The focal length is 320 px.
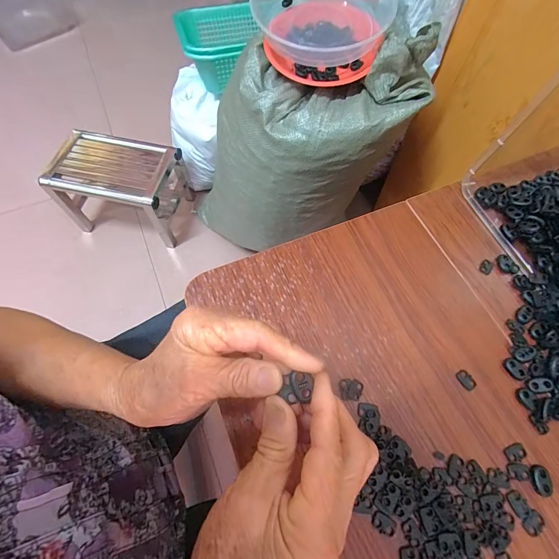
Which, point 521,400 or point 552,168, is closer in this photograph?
point 521,400

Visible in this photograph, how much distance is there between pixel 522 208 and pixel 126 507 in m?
0.51

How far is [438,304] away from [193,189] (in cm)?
86.2

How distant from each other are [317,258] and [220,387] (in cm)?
19.7

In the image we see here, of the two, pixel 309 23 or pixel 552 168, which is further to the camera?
pixel 309 23

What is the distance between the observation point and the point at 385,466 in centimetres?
26.9

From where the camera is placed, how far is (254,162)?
59.2cm

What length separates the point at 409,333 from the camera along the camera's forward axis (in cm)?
33.1

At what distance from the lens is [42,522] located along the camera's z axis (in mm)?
211

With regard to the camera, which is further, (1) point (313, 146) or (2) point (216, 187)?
(2) point (216, 187)

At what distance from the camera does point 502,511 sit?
262 millimetres

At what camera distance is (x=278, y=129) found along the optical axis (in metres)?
0.52

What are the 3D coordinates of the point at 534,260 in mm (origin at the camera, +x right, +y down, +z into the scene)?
(286, -22, 349)

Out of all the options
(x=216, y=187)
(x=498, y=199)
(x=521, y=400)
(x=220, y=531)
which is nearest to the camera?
(x=220, y=531)

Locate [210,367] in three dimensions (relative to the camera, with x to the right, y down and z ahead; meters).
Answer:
(-0.041, 0.053, 0.198)

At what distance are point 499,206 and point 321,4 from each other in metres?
0.46

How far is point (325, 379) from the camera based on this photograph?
0.20m

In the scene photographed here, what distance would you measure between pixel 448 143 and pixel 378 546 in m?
0.70

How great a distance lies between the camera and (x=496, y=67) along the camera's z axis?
20.71 inches

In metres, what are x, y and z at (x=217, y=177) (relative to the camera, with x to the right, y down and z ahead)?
(-0.142, -0.239, 0.738)

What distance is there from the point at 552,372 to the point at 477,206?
200mm

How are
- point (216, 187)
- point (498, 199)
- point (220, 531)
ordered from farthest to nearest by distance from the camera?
point (216, 187), point (498, 199), point (220, 531)

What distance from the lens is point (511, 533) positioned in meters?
0.26
